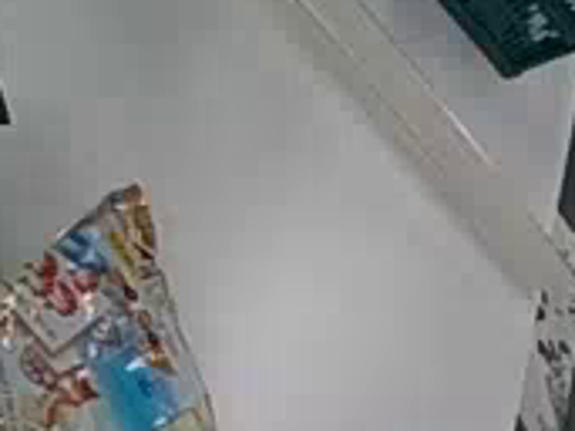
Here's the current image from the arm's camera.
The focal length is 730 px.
Is it the case that the spot at <401, 244> is closer to the camera than the spot at <458, 21>?
Answer: Yes
Is it the case that the spot at <358, 35> is closer to the camera than the spot at <479, 89>?
Answer: Yes
Is it the case that the spot at <553, 321> is closer to the camera than the spot at <321, 409>?
Answer: No
The spot at <462, 28> closer than 40 cm to the lens?
Answer: No
How far is it from the spot at <479, 89> over to the spot at <321, 409> (centimetres)? No need to be exact. Use a full sentence.
Answer: The Euclidean distance from the spot at <479, 89> to the spot at <321, 409> measures 34 cm.
Give the 3D distance separating the spot at <462, 28> and the spot at <358, 35>. (in centimetres) No need to be exact. Use a full sentence.
Answer: As the crow flies, the spot at <462, 28> to the spot at <358, 35> is 19 cm.
how far apart the spot at <553, 321> and the spot at <401, 244>
(in centimetres) No need to be exact. Use a full sentence.
Answer: distance from the spot at <553, 321> to the spot at <401, 244> is roughly 187 cm
